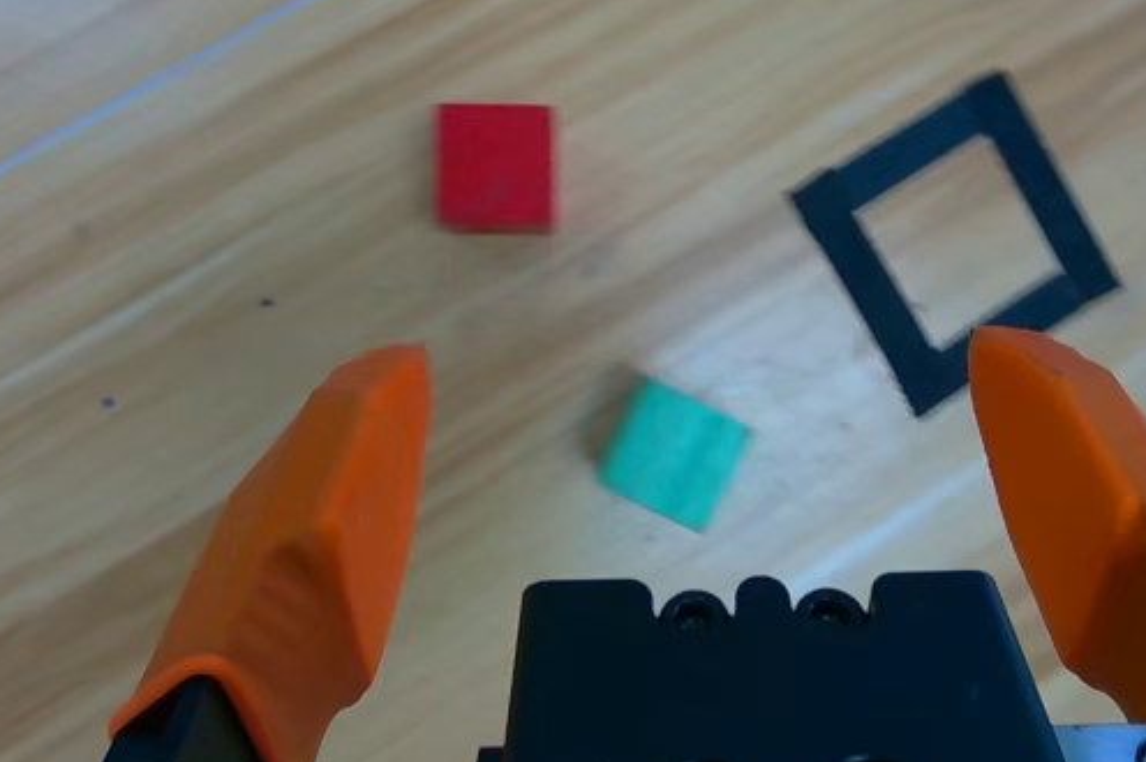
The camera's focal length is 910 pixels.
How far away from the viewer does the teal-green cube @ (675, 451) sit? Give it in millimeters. 307 mm
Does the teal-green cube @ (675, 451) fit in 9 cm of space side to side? yes
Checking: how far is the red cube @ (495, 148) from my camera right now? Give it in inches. 11.8 in
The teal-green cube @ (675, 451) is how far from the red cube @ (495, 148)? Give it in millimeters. 118 mm
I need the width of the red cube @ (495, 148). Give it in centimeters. 3.8 cm
